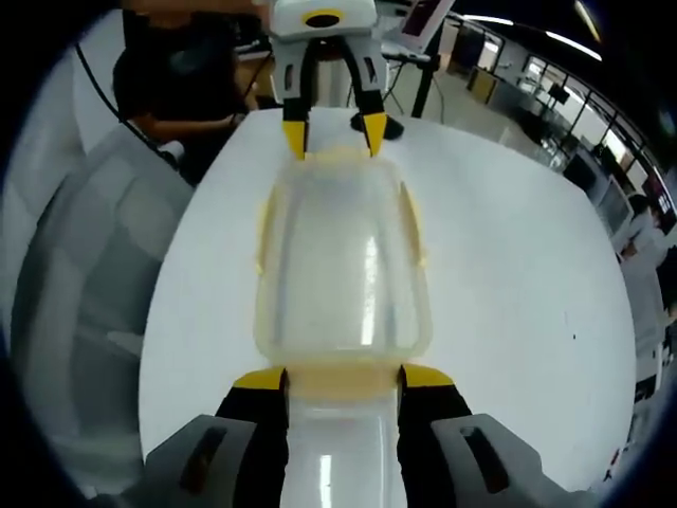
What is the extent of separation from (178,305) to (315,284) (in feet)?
0.508

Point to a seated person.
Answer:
[180,80]

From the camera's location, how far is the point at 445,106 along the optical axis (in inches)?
96.21

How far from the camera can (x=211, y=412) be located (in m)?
0.144

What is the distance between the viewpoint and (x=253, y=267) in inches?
8.61

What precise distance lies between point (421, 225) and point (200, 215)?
11.16 inches

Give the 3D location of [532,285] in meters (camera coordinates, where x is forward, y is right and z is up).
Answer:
(0.230, 0.271, -0.036)

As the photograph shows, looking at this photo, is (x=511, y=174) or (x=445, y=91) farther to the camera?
(x=445, y=91)

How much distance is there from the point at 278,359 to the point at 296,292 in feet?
0.196

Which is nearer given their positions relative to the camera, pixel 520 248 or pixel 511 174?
pixel 520 248

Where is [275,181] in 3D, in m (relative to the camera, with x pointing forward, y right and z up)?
(0.278, -0.088, 0.105)

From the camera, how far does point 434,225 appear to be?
0.262 meters

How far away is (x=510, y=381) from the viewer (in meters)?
0.169

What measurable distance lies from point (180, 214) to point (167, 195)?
0.117 ft

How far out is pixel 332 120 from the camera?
38.2cm

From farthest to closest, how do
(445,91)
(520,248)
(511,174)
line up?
(445,91) → (511,174) → (520,248)

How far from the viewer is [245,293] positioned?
0.205 metres

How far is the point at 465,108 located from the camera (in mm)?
2577
